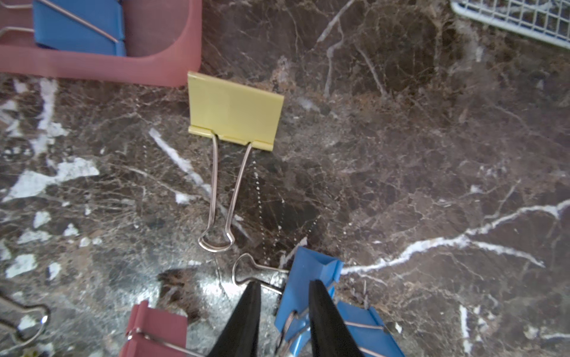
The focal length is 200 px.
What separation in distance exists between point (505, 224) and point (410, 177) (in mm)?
100

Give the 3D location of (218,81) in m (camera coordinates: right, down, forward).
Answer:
(-0.033, -0.047, 0.103)

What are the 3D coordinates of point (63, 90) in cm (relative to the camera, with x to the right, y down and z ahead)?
(-12.3, -4.6, 11.2)

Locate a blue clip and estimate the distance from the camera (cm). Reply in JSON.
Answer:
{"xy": [314, 266], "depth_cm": 11.6}

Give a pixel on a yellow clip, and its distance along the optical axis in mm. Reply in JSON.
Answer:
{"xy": [236, 111], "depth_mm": 112}

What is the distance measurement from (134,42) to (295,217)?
0.139 meters

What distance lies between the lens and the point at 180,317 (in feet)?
0.403

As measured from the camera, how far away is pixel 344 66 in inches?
5.51

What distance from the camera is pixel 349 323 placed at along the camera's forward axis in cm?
13.0

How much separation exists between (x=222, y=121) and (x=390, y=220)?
13.5 cm

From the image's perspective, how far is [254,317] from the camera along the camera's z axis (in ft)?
0.247

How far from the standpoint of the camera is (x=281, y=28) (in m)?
0.132

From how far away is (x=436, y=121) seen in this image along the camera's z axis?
15.4cm

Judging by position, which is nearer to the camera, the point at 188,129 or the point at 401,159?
the point at 188,129

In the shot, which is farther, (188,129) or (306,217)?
(306,217)

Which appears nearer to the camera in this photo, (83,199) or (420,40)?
(83,199)

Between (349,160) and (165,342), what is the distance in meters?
0.148

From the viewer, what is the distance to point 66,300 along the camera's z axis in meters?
0.115

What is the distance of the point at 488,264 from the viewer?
0.546 feet
